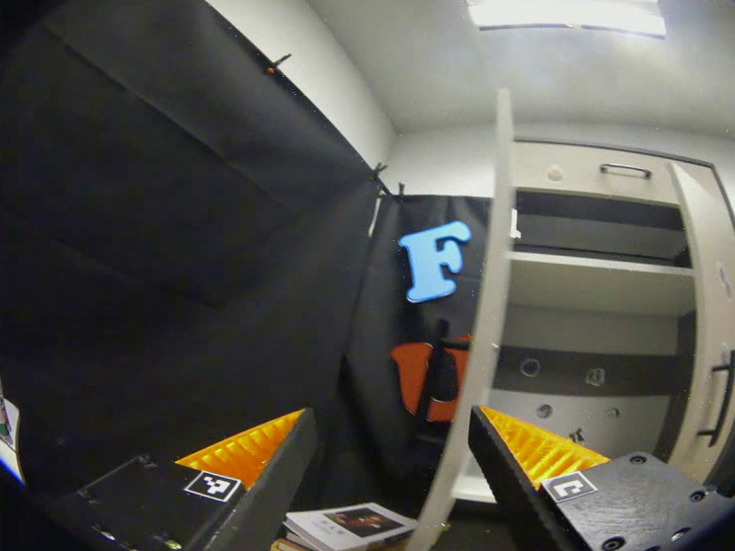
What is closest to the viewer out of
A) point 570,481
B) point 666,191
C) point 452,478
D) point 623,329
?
point 570,481

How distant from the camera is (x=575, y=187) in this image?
467 mm

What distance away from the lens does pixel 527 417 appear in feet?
1.84

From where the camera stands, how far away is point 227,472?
0.08 m

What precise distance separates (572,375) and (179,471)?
718 mm

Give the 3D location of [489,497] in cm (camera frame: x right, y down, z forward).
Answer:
(16.7, 37.8, 33.8)

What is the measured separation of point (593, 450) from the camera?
1.535 feet

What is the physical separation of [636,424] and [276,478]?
783mm

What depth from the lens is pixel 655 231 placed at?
45.5 centimetres

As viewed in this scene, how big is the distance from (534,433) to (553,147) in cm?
63.6

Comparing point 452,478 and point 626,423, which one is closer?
point 452,478

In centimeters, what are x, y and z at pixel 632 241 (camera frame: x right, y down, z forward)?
(57.6, -8.5, 51.8)

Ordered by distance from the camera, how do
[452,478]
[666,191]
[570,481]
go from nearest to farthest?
[570,481], [452,478], [666,191]

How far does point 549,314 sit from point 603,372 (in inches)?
8.04

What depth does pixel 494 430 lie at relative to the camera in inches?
4.47

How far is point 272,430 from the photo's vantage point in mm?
123

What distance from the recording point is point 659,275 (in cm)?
36.2

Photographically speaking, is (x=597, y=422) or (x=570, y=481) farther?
(x=597, y=422)

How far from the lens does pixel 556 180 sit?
48.6 centimetres

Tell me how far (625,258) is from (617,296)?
0.517 feet

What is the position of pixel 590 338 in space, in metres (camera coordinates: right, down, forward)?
(0.484, 0.161, 0.567)
